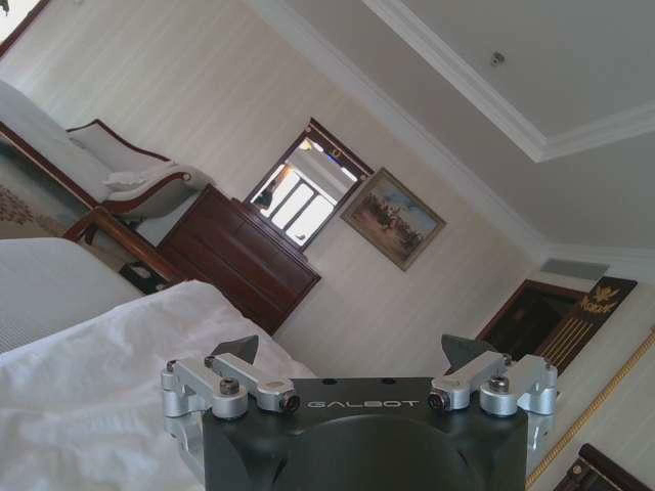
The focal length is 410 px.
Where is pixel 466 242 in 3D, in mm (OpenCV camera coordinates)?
(1306, -76, 3840)

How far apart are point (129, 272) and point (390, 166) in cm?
238.5

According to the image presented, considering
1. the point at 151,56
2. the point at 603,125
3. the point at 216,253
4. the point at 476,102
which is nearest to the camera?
the point at 603,125

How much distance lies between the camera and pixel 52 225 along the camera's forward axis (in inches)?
103.68

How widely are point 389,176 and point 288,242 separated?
1.12 m

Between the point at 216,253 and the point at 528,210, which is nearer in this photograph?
the point at 216,253

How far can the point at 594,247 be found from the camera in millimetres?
3280

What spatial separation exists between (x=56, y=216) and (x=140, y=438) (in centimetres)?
270.1

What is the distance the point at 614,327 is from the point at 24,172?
434.2 cm

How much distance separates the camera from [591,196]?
2.73 metres

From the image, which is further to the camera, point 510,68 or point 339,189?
point 339,189

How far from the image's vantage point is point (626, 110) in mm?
2087

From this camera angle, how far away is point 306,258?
3.70 meters

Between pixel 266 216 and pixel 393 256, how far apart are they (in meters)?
1.23

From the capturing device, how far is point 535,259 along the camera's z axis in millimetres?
3887

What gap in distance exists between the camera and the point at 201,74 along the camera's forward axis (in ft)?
11.71

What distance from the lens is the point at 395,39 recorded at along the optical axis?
2779 millimetres

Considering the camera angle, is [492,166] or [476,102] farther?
[492,166]

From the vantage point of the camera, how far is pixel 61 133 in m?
3.25

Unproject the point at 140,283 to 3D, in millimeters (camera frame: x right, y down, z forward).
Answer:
(-1375, 240, 2926)

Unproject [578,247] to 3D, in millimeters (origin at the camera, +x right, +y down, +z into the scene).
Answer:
(2151, -34, 3447)

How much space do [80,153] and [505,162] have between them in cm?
331.3

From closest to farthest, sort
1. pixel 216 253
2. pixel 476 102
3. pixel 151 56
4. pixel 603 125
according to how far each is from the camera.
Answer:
1. pixel 603 125
2. pixel 476 102
3. pixel 216 253
4. pixel 151 56
